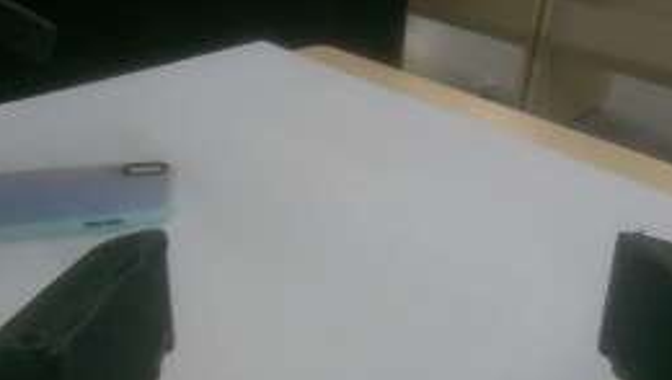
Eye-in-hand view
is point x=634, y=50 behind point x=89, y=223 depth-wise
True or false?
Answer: true
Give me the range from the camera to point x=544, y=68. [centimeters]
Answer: approximately 182.3 centimetres
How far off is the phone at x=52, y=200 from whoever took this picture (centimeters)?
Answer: approximately 39.4 centimetres
